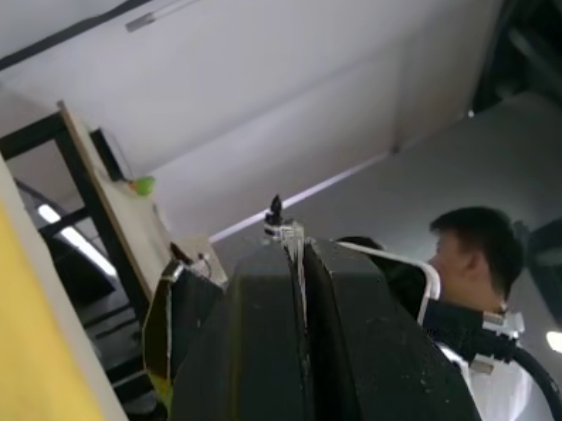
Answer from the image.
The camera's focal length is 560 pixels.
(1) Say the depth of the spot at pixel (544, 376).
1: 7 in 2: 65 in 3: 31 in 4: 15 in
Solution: 1: 7 in
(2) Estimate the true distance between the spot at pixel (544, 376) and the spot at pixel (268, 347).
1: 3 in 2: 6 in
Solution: 2: 6 in
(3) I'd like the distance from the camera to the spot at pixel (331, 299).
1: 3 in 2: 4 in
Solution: 1: 3 in
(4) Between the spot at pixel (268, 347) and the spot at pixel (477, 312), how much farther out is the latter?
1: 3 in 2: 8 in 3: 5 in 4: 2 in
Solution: 3: 5 in
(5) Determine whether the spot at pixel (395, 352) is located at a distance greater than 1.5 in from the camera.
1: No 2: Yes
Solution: 2: Yes
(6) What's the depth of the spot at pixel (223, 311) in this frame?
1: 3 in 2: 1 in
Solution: 1: 3 in
